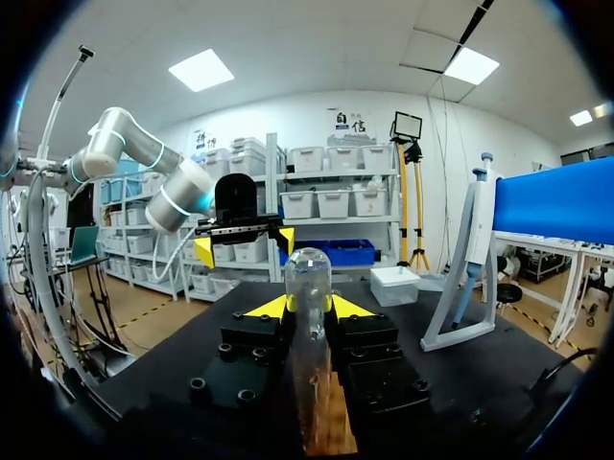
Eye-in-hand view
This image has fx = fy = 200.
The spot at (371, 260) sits 1.7 m from the camera.
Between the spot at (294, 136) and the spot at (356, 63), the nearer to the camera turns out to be the spot at (356, 63).
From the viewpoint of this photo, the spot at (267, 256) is 2.1 m away.
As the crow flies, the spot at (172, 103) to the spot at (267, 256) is 2.6 m.
